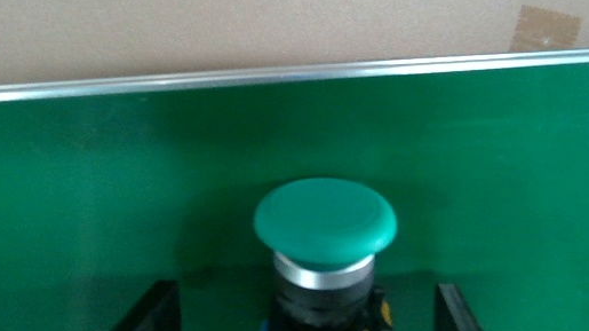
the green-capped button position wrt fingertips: Right: 5 mm, up: 38 mm and back: 30 mm.
